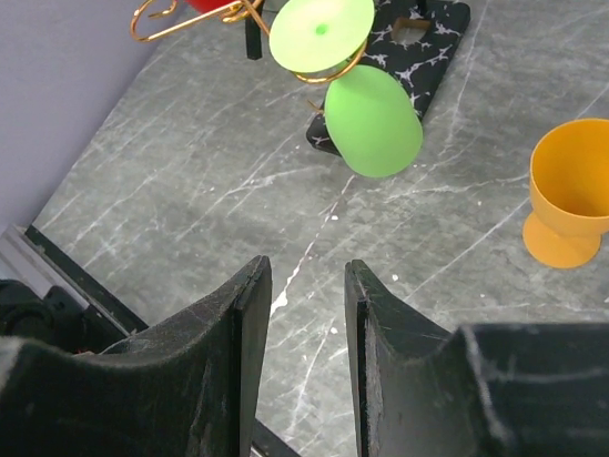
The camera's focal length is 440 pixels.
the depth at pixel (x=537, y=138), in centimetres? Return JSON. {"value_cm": 49.6}
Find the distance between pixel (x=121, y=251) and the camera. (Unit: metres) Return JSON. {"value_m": 0.685}
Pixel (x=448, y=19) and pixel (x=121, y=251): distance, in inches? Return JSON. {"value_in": 23.1}
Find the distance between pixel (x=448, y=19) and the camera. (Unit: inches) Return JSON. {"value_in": 22.6}
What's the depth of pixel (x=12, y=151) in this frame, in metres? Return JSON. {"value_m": 0.749}
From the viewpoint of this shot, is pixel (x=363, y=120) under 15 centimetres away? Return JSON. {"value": false}
